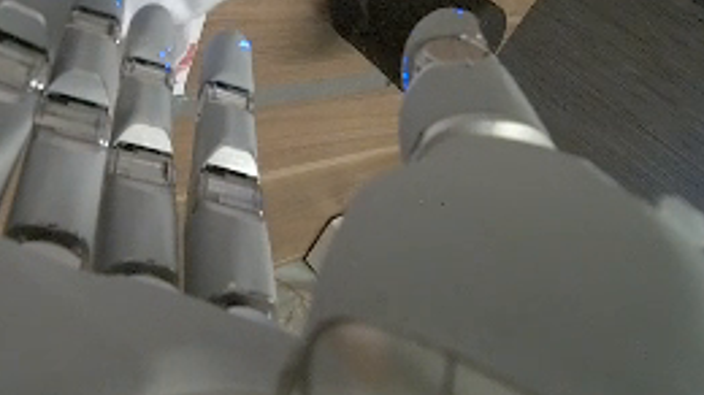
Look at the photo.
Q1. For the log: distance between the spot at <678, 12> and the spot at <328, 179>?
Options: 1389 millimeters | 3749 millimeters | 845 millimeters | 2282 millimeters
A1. 1389 millimeters

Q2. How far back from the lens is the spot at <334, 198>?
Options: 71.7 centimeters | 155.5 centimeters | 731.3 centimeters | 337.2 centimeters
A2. 71.7 centimeters

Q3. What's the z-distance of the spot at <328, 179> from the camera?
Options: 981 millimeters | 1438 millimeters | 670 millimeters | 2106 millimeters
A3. 670 millimeters

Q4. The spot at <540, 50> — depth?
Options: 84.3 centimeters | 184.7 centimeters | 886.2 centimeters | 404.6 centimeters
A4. 184.7 centimeters

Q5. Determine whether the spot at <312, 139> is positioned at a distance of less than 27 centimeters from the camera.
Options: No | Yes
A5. No

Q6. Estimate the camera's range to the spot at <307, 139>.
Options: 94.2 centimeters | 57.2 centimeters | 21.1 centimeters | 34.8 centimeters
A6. 57.2 centimeters

